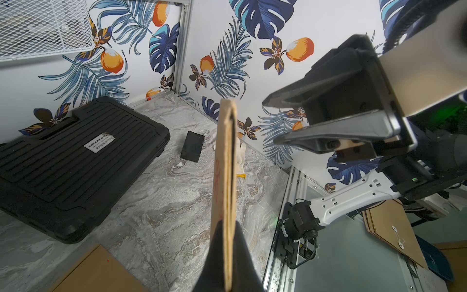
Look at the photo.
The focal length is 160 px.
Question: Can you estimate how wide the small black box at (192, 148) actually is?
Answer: about 69 mm

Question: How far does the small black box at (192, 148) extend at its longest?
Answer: about 108 mm

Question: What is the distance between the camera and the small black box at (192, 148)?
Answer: about 621 mm

